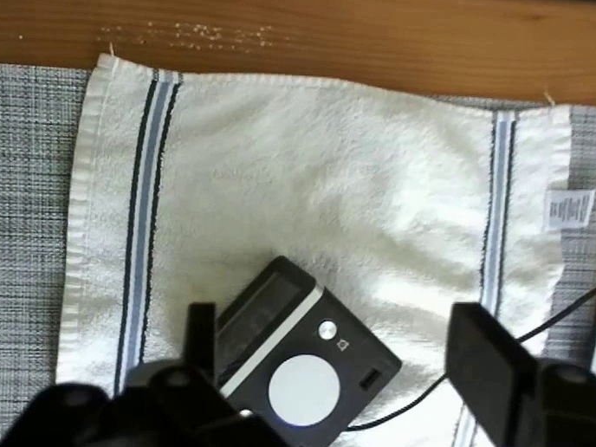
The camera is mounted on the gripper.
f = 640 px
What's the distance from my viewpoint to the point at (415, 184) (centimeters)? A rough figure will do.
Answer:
About 42 cm from the camera.
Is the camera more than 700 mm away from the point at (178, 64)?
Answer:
No.
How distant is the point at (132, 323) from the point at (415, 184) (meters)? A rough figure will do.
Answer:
Just about 0.20 m.
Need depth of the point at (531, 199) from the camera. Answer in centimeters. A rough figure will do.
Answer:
That's 44 cm.
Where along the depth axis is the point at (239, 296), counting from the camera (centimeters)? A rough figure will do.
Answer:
40 cm, roughly.
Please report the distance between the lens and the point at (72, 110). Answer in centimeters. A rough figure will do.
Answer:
37 cm or so.
